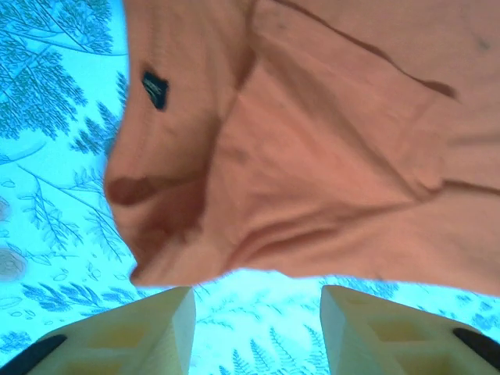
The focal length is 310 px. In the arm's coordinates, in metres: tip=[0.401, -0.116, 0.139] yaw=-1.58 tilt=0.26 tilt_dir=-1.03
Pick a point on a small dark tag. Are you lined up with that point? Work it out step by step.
Small dark tag: at (155, 88)
Spot straight below the gripper: (217, 188)
Offset right in the image ≈ -0.033 m
Offset up in the image ≈ 0.064 m
Image right, in the arm's axes = (cos(yaw), sin(yaw)) = (cos(-1.58), sin(-1.58)) = (-0.009, -1.000)
Image up, in the arm's axes = (-sin(yaw), cos(yaw)) = (1.000, -0.009)
Move = offset right × image right + offset up × image up = -0.033 × (-0.009, -1.000) + 0.064 × (1.000, -0.009) = (0.064, 0.032) m
New position = tip + move = (0.401, -0.116) + (0.064, 0.032) = (0.465, -0.084) m
Distance to move = √(0.064² + 0.032²) = 0.072 m
Lined up (within 0.02 m)? 0.072 ≥ 0.02, so no
